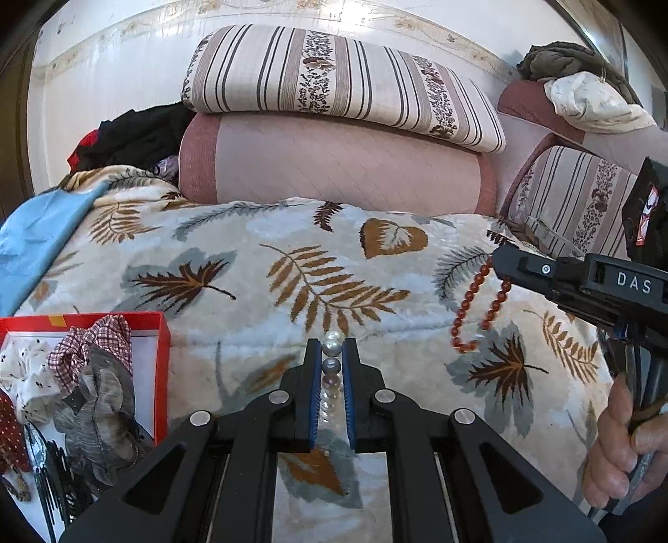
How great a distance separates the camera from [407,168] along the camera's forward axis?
0.508 metres

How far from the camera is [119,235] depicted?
0.985ft

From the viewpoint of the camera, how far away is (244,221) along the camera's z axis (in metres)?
0.386

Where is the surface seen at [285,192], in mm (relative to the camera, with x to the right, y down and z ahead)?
(-95, -175, 491)

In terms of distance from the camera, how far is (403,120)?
1.373 feet

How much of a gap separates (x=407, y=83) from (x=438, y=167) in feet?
0.682

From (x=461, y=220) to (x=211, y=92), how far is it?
59.7cm

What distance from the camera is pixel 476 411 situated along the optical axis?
18.3 centimetres

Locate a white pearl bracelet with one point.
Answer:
[331, 368]

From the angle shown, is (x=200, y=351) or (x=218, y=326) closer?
(x=200, y=351)

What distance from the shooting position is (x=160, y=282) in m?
0.248

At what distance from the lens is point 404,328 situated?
25.5 cm

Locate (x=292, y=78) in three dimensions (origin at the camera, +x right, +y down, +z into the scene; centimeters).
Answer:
(-7.2, -36.3, 35.4)

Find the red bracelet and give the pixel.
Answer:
(476,309)

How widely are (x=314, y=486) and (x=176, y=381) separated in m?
0.131

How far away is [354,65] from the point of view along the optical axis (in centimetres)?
39.3

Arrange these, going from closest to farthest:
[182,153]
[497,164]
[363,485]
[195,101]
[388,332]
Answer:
1. [363,485]
2. [388,332]
3. [195,101]
4. [182,153]
5. [497,164]

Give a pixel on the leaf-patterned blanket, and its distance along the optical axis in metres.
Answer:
[334, 272], 0.312 metres

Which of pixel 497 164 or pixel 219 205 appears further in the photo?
pixel 497 164

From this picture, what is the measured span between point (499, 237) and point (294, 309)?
0.485 m
